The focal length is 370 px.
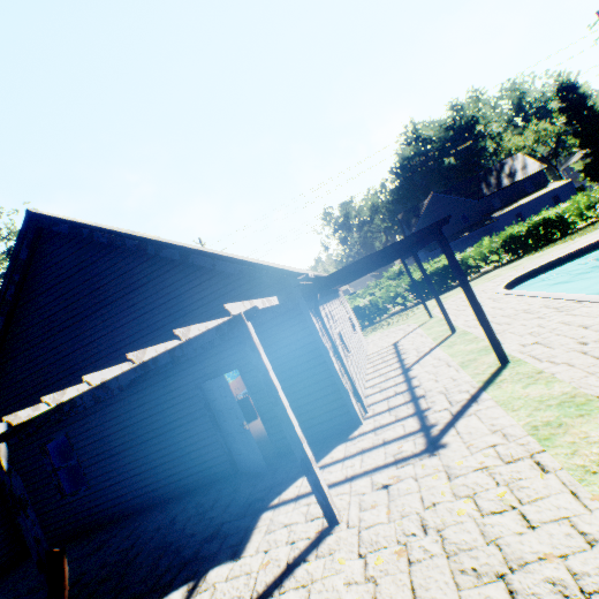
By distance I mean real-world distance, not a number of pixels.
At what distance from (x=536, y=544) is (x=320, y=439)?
5.18 m

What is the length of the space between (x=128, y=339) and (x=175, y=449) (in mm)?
2911

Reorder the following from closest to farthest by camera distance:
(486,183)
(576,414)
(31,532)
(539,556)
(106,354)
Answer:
(539,556) < (576,414) < (31,532) < (106,354) < (486,183)

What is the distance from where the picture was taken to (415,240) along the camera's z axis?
7.82m

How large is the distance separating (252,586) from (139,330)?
6.17 m

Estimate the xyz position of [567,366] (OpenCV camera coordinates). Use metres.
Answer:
(4.38, 1.11, 6.24)

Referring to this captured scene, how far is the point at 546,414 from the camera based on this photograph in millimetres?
5170

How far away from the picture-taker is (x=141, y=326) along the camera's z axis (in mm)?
8834

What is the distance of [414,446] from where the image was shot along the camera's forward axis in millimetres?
5959

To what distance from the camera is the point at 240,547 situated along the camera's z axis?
5361 mm

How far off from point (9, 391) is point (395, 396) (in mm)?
10087

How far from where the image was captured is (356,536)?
4442 mm

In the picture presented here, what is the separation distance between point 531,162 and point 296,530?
224ft

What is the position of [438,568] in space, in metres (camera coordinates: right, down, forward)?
(1.27, 2.48, 3.48)

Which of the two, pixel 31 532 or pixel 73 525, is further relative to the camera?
pixel 73 525

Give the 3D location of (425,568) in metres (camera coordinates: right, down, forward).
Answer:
(1.18, 2.53, 3.54)

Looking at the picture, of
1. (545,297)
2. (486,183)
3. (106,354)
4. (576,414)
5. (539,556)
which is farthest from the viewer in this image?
(486,183)

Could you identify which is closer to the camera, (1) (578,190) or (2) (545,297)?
(2) (545,297)

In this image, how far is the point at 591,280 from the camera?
660 inches

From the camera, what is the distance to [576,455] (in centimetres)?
413

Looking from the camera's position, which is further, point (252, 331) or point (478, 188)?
point (478, 188)

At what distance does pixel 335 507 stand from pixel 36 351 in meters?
8.78

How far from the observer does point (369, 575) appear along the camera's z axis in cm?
377
